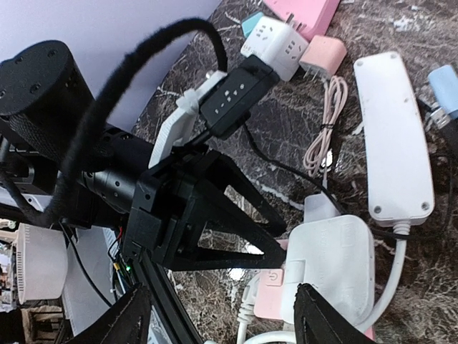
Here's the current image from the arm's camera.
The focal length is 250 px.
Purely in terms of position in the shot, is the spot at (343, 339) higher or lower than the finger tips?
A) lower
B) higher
A
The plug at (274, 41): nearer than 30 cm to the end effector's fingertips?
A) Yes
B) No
A
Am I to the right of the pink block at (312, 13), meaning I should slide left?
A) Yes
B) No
B
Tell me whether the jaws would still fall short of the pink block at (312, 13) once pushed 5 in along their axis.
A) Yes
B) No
A
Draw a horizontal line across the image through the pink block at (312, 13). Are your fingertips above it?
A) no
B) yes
A
